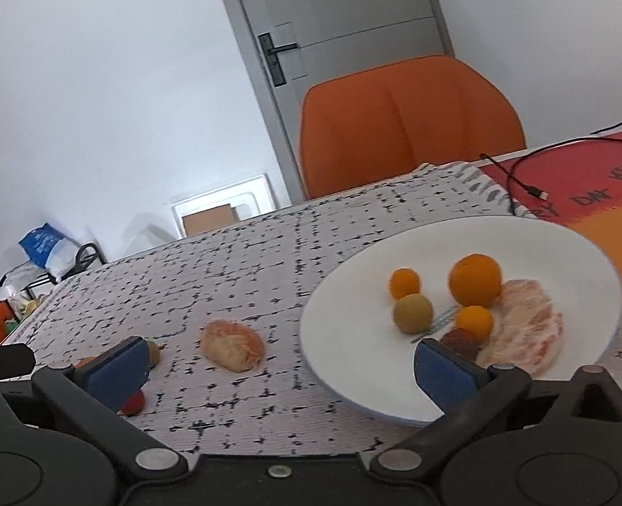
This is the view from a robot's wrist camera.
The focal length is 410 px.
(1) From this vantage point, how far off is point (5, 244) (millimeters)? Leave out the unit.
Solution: 1879
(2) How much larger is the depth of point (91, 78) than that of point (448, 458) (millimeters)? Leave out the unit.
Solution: 1518
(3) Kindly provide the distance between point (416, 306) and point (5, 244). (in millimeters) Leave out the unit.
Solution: 2413
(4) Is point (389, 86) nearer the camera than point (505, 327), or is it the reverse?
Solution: point (505, 327)
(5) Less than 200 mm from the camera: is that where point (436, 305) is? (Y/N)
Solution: N
